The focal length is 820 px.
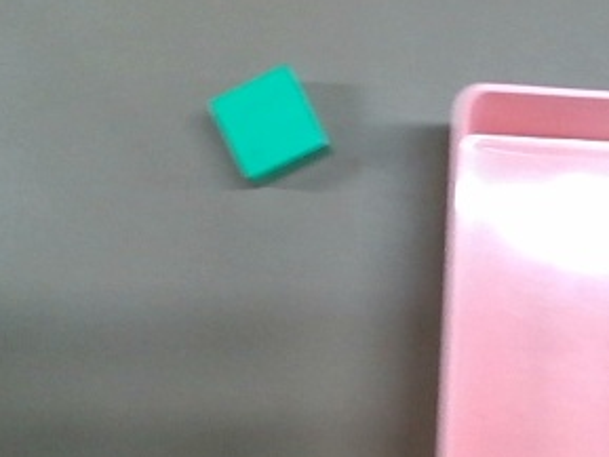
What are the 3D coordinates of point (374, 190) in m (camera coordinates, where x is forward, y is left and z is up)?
(0.499, -0.043, 0.023)

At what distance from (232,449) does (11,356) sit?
14.6cm

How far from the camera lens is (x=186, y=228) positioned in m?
0.51

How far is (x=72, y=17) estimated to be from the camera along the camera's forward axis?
0.52 metres

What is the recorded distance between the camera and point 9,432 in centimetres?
52.2

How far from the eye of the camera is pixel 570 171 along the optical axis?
48.6cm

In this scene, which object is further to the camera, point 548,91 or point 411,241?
point 411,241

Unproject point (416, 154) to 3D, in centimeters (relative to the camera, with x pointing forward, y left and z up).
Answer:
(49.6, -6.8, 4.5)

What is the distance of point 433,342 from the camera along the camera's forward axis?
493 mm

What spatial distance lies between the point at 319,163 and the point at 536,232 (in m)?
0.14

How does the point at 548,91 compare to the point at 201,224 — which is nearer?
the point at 548,91

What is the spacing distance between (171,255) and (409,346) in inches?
6.09

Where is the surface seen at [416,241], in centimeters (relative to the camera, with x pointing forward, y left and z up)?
(49.5, -6.8, -0.8)

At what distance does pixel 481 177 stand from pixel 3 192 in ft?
0.95

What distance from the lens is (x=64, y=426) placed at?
518 millimetres

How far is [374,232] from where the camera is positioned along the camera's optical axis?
498 mm

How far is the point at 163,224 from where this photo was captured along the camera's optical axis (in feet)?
1.68

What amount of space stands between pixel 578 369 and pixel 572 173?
0.12 meters

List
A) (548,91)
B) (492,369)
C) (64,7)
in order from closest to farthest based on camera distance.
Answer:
(548,91), (492,369), (64,7)

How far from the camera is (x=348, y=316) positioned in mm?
499

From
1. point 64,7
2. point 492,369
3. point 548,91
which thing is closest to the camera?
point 548,91

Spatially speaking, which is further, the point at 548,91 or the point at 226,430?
the point at 226,430
